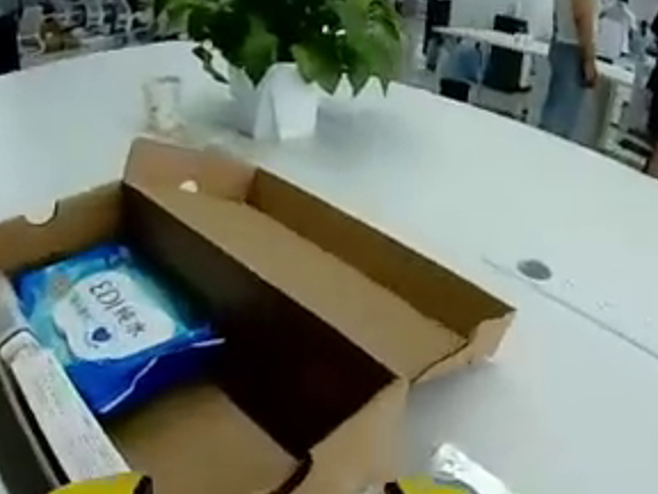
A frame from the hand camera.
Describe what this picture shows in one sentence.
A cardboard box holding a blue packet and a long white item sits on a white table, with a potted plant behind it and an office-like room in the background.
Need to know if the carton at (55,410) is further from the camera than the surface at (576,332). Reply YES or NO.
NO
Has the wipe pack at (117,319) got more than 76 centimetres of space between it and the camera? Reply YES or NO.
NO
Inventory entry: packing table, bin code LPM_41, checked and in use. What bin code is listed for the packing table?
The bin code listed for the packing table is LPM_41.
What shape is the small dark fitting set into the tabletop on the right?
Round or oval
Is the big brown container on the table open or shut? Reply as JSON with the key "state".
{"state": "open"}
